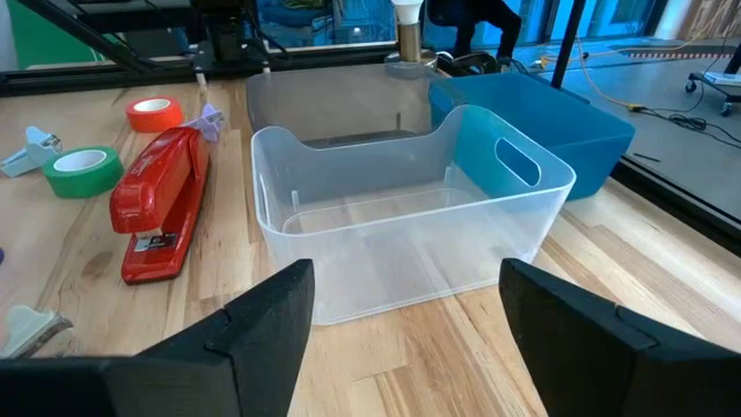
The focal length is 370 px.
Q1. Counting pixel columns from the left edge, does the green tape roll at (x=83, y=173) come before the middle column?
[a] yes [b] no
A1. [a]

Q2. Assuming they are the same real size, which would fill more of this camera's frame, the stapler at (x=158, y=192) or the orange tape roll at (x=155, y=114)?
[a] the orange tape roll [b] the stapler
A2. [b]

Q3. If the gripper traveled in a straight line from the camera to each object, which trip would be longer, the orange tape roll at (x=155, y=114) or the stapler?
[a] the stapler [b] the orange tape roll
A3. [b]

